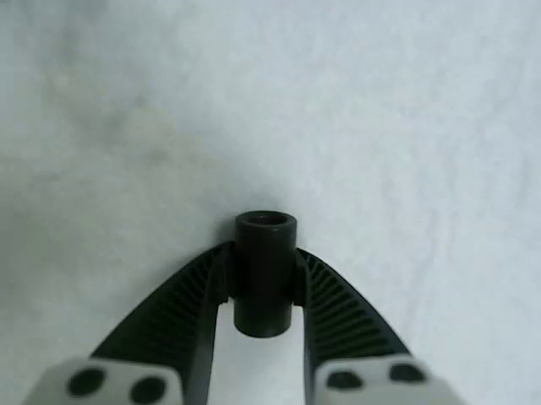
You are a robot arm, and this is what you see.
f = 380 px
camera depth of the upright sleeve at (264, 270):
5 in
the spot at pixel (196, 348) distance from lens:
3 in
distance from camera to the spot at pixel (311, 363):
3 in
line length the spot at pixel (496, 231) to the spot at pixel (282, 252):
3 in
camera-to-spot at pixel (58, 132) distance:
4 in
